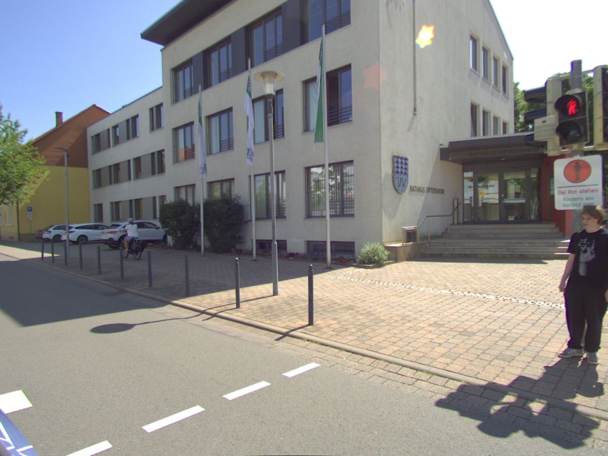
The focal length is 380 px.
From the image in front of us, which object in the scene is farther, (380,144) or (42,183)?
(42,183)

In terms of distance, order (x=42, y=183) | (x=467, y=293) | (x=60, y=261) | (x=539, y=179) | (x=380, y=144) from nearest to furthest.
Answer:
1. (x=467, y=293)
2. (x=380, y=144)
3. (x=60, y=261)
4. (x=539, y=179)
5. (x=42, y=183)

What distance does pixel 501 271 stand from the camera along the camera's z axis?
405 inches

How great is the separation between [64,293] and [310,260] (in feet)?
23.6

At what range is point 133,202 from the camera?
3099 cm

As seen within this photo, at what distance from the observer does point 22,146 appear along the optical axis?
29203 millimetres

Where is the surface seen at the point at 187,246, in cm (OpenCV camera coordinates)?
(-584, 87, 1879)

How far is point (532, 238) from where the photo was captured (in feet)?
48.7

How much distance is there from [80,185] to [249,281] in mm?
34785

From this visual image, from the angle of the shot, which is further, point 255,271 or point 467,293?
point 255,271

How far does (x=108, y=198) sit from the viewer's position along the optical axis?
34453 mm

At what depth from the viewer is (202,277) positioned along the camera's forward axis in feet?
35.7

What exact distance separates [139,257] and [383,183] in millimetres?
10199

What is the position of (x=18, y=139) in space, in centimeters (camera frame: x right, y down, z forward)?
(-2291, -691, 2987)

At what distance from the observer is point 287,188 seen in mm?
15261

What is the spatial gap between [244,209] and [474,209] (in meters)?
10.5

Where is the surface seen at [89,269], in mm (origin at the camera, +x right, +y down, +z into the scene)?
(-7708, 1457, 13424)

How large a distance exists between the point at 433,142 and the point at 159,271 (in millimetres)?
11509

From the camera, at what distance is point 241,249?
17.4 meters

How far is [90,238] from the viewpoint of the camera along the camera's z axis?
27462mm

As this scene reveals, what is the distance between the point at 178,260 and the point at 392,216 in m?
8.57

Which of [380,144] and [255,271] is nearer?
[255,271]

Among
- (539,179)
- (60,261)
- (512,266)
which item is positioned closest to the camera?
(512,266)
